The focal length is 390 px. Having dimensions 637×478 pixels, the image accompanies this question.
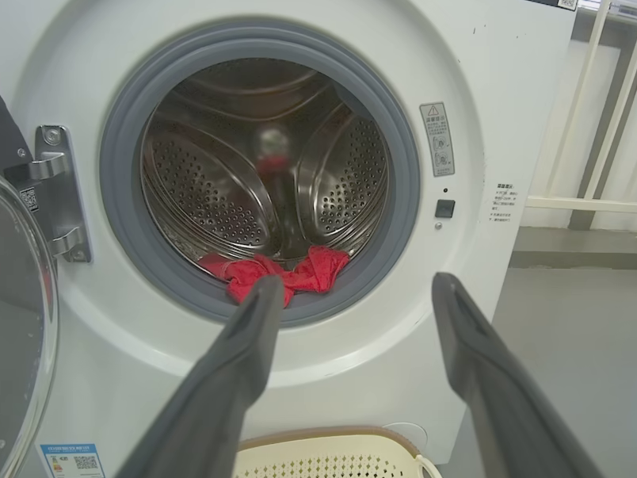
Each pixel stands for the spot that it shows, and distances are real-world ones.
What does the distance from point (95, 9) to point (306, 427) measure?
527 mm

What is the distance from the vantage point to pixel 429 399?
21.57 inches

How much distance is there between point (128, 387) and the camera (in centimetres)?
47.9

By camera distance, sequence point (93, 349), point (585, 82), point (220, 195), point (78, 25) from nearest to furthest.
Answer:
1. point (78, 25)
2. point (93, 349)
3. point (220, 195)
4. point (585, 82)

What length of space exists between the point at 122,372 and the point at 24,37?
0.351m

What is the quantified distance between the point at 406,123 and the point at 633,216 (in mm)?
1669

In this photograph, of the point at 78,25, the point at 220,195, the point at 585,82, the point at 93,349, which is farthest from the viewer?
the point at 585,82

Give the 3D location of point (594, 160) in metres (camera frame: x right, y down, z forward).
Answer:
(1.083, -0.306, 1.403)

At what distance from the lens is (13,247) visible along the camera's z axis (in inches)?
9.97

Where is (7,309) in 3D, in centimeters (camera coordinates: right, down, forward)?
(-21.0, 4.8, 27.7)

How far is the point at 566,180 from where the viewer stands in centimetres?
143.6

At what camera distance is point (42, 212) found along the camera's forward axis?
1.177 ft

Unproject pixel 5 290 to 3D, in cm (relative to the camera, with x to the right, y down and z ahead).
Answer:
(-20.8, 3.4, 27.2)

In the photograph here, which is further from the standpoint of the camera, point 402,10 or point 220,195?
point 220,195

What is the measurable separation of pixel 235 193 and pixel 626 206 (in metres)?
1.554

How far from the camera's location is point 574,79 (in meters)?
1.260

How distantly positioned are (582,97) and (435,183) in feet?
4.079

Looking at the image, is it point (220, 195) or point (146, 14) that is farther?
point (220, 195)

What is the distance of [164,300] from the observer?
457 mm

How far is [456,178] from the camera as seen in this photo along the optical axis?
0.431 m

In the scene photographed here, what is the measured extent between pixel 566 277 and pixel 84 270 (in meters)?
1.354

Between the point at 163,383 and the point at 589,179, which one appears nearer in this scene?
the point at 163,383

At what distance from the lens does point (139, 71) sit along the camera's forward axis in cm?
35.6
